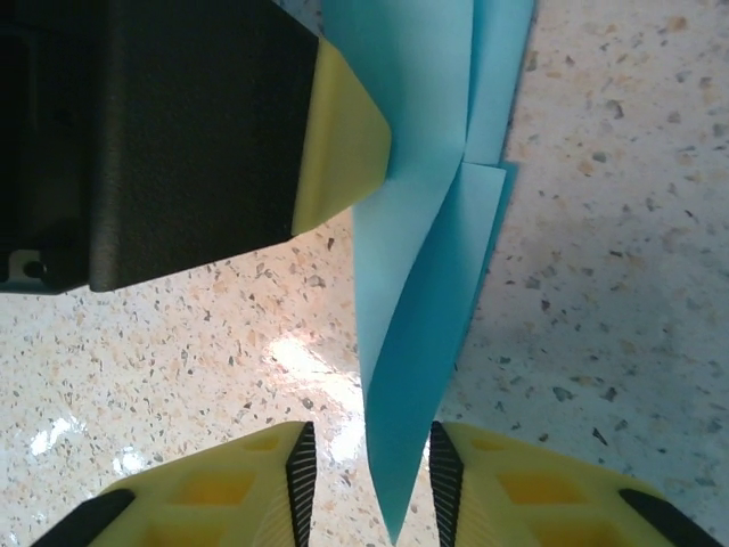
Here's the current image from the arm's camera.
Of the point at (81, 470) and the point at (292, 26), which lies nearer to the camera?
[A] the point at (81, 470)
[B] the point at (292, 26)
B
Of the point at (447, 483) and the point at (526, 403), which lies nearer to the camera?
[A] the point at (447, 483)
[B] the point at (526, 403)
A
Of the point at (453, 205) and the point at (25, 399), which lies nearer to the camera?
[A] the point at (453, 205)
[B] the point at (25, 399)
A
